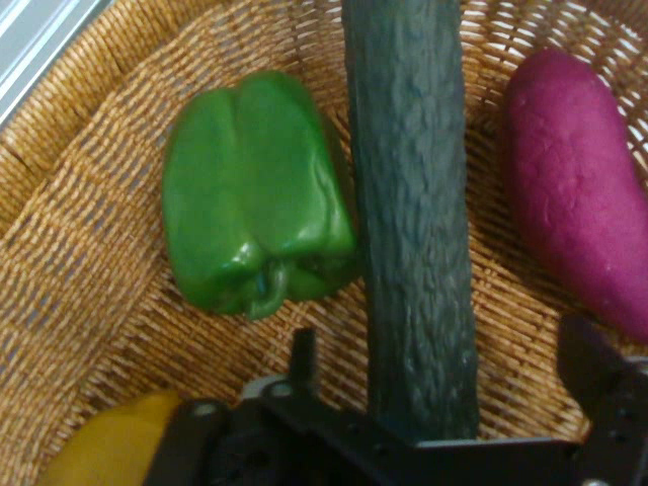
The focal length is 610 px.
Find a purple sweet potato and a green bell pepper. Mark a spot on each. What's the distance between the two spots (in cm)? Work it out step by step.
Purple sweet potato: pixel (576, 182), depth ≈ 21.5 cm
Green bell pepper: pixel (258, 191), depth ≈ 20.0 cm
Gap across the image ≈ 11.0 cm
Depth gap = 21.5 − 20.0 = 1.5 cm
Distance = √(gap across the image² + depth gap²) = √(11.0² + 1.5²) = 11.1 cm
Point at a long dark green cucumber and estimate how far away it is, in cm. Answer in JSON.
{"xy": [410, 204], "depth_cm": 17.9}
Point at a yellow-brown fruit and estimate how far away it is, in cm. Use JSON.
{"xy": [111, 439], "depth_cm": 19.6}
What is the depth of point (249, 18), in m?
0.25
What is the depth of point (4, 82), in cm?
23.4
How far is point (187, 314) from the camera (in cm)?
26.0
